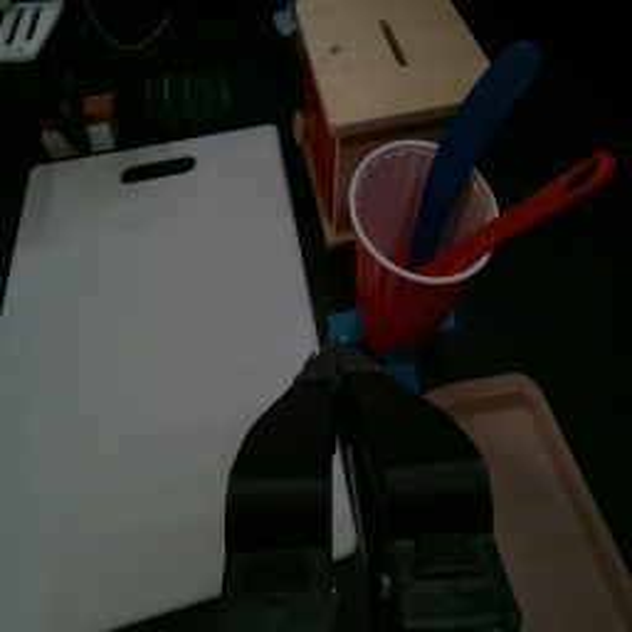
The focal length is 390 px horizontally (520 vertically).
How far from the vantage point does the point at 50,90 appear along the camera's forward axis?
14.31 inches

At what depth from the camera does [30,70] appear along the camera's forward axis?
0.34m

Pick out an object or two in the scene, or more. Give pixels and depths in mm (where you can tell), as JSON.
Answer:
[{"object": "red utensil", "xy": [529, 211]}, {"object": "blue utensil", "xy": [475, 137], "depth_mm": 248}, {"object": "red cup", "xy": [396, 307]}]

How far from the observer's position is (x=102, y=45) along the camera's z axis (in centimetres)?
55.1

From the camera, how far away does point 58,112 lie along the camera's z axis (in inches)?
15.03

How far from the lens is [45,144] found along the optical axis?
42.1 centimetres

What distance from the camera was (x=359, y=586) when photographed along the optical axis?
0.837 feet

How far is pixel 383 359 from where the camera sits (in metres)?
0.33
